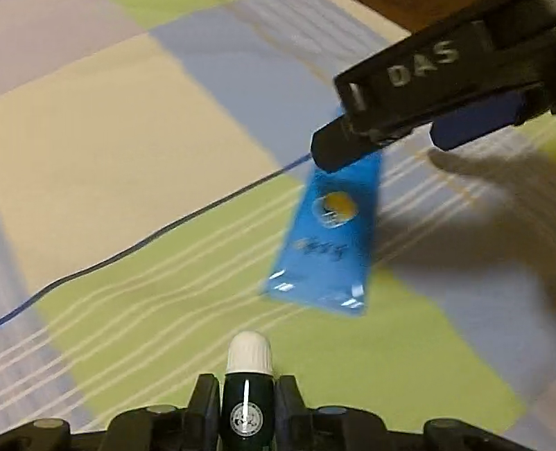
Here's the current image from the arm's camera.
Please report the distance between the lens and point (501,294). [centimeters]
22.9
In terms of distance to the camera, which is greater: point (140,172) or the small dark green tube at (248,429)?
point (140,172)
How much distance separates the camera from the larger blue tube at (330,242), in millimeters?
236
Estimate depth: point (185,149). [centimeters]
28.2
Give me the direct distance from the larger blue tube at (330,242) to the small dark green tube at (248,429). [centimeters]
12.2
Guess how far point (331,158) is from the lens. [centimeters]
20.7
